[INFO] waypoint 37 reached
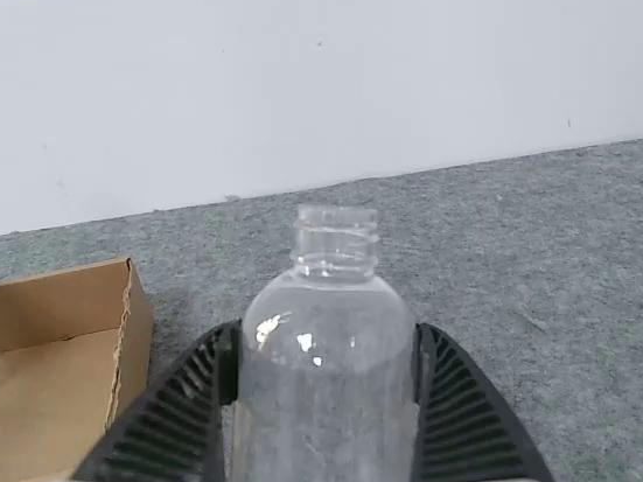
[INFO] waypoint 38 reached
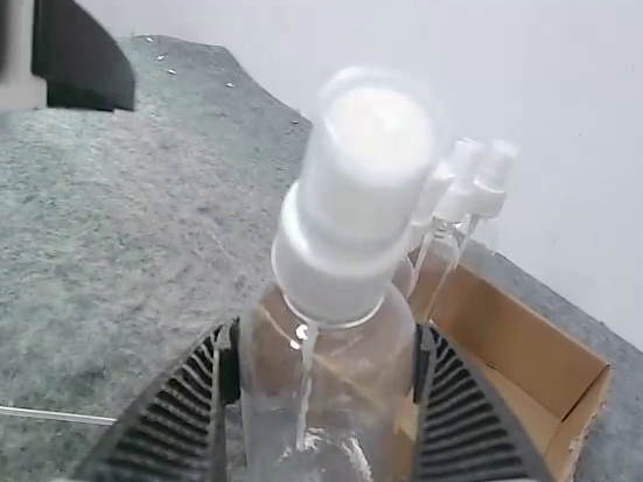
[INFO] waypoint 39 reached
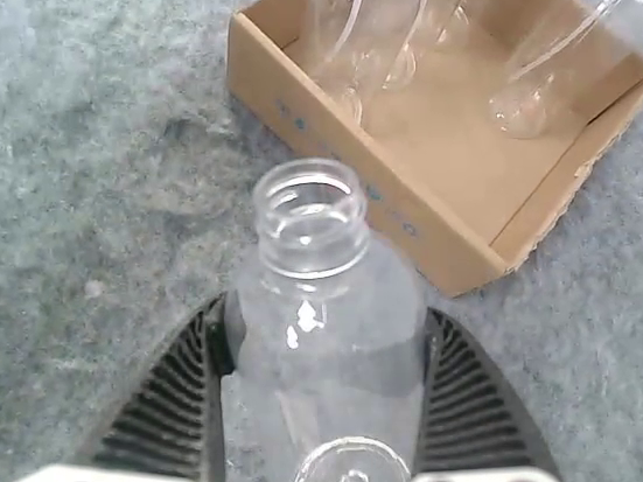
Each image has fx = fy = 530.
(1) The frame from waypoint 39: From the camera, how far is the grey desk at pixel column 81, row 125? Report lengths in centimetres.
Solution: 25.0 centimeters
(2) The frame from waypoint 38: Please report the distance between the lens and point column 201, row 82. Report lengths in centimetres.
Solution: 62.8 centimeters
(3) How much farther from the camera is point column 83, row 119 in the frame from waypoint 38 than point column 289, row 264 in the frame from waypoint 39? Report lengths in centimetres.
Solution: 36.8 centimeters
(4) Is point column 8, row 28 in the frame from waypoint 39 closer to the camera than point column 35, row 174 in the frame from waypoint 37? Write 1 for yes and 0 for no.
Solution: 1
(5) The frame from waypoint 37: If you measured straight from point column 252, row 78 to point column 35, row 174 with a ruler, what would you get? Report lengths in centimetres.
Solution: 20.9 centimeters
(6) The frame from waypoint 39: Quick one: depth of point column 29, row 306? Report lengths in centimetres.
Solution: 22.1 centimeters
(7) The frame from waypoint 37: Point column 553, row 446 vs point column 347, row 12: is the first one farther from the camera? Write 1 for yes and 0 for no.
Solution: 0
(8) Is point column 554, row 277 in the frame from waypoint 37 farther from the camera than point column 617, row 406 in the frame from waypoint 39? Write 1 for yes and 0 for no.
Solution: 1
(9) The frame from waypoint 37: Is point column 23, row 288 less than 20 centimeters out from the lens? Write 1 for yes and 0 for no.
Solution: 0
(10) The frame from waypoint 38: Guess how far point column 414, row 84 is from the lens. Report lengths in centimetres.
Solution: 51.8 centimeters
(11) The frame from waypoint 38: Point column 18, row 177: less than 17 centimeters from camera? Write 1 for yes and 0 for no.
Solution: 0
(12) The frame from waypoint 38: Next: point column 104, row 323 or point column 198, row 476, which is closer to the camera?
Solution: point column 198, row 476
